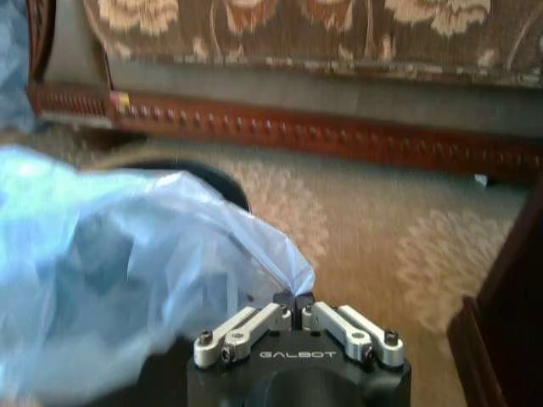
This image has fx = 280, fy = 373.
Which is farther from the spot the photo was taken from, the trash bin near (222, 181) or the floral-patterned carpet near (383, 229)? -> the floral-patterned carpet
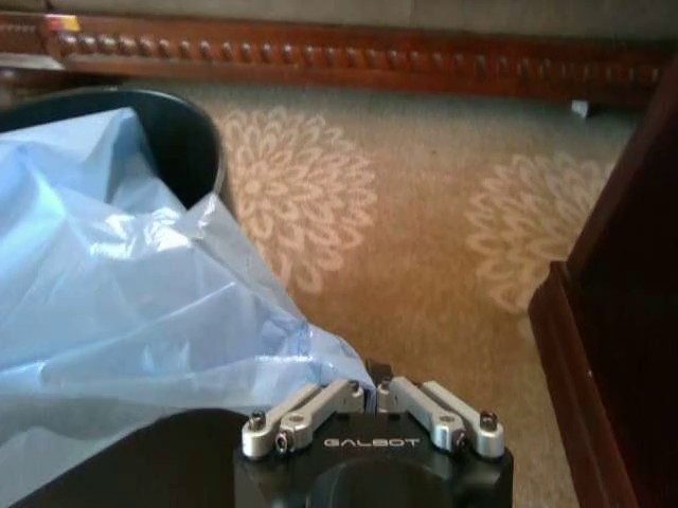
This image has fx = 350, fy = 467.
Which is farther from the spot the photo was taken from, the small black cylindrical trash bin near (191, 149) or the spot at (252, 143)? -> the spot at (252, 143)
